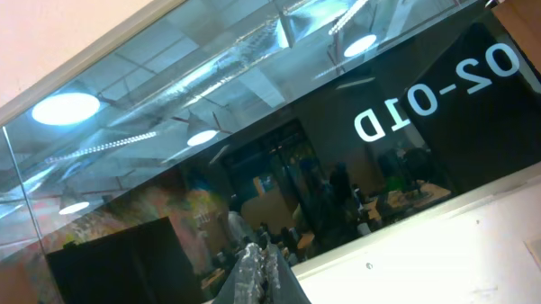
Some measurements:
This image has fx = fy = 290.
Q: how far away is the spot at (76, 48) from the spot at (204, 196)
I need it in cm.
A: Best guess: 65.7 cm.
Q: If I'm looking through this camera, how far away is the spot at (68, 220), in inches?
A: Its depth is about 44.9 in.
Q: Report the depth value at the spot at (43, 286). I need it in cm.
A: Maybe 100.9 cm.
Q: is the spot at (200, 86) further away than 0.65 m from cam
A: Yes.
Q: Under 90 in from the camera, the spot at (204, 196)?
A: Yes.
